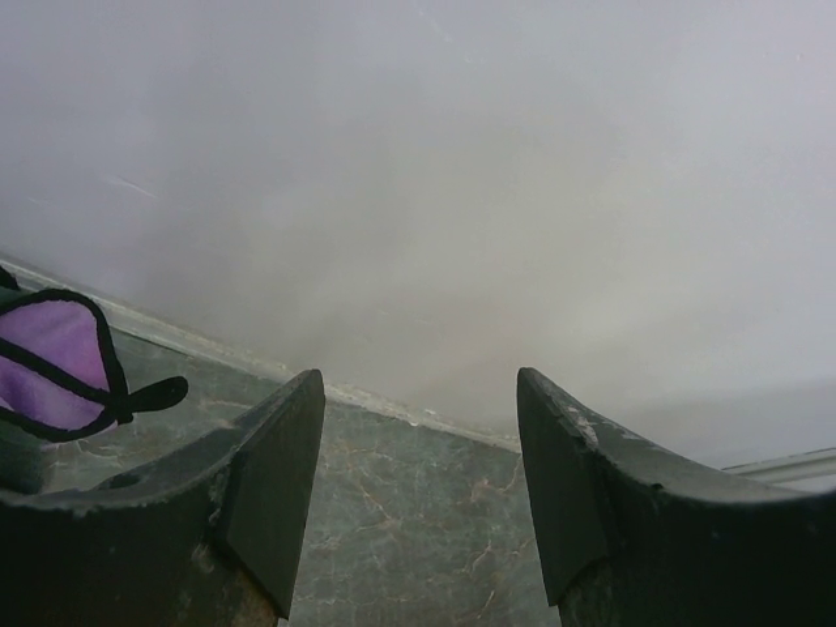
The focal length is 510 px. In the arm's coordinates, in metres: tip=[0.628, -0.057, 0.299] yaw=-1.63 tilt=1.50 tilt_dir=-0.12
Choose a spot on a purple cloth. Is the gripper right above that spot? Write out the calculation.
Purple cloth: pixel (52, 366)
Spot straight below the gripper: (145, 531)
Offset right in the picture ≈ -0.085 m
Offset up in the picture ≈ 0.078 m
Picture right, in the arm's axes = (cos(yaw), sin(yaw)) = (cos(-1.63), sin(-1.63)) = (-0.059, -0.998)
Picture up, in the arm's axes = (-sin(yaw), cos(yaw)) = (0.998, -0.059)
Move = offset right × picture right + offset up × picture up = -0.085 × (-0.059, -0.998) + 0.078 × (0.998, -0.059) = (0.083, 0.080) m
Target = tip + move = (0.628, -0.057) + (0.083, 0.080) = (0.711, 0.023) m
Length of the move = √(0.083² + 0.080²) = 0.115 m
Lined up (within 0.02 m)? 0.115 ≥ 0.02, so no
